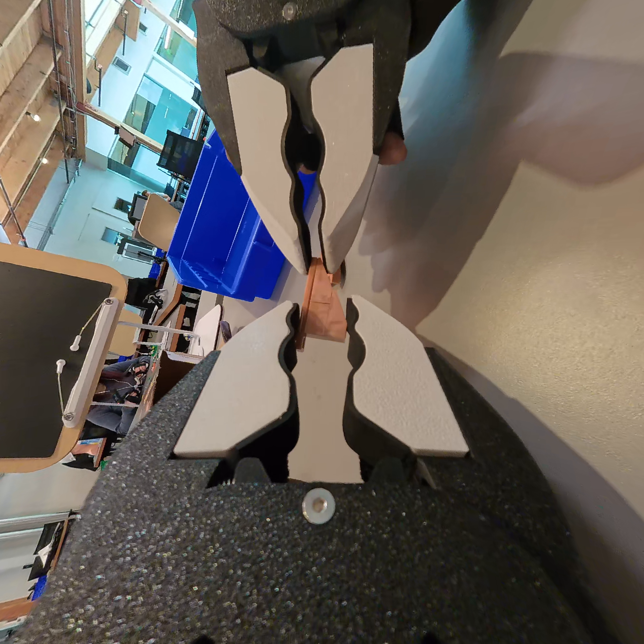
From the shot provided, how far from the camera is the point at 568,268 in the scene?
0.369 feet

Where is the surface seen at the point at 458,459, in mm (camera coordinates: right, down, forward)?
(31, 31, 61)

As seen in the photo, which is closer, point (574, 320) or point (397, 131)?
point (574, 320)

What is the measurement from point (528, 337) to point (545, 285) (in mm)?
24

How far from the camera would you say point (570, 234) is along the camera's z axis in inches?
4.52

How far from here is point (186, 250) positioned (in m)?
0.504

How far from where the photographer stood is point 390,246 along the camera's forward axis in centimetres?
19.7

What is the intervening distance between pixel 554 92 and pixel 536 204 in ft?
0.197

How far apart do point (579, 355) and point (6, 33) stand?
6.698 m

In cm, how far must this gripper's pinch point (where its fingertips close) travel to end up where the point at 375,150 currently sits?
7.4

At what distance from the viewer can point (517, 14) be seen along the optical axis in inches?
6.40

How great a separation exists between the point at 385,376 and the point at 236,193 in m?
0.543

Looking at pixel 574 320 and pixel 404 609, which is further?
pixel 574 320

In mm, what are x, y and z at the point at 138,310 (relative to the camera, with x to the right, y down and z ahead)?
(-1227, -75, 1806)

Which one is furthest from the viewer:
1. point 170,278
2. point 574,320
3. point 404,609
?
point 170,278

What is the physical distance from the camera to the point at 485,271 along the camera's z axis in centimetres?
13.8

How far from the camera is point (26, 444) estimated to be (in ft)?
1.279

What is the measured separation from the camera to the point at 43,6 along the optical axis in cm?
416.0

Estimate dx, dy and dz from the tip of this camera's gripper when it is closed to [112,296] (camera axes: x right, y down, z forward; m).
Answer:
(-0.379, -0.038, 0.345)

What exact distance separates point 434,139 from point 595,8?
82 millimetres

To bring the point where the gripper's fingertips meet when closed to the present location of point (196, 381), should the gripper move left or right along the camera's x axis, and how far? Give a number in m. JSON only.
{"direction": "left", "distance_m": 0.037}

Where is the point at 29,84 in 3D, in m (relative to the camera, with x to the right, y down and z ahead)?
(-4.662, -3.786, 4.304)

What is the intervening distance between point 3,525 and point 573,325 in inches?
338.33

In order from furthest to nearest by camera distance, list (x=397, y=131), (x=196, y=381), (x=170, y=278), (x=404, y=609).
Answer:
(x=170, y=278) → (x=397, y=131) → (x=196, y=381) → (x=404, y=609)

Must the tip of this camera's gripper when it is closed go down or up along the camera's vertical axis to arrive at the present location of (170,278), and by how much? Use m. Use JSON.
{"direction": "up", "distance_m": 0.311}

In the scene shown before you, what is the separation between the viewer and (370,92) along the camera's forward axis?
112mm

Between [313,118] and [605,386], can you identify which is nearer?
[605,386]
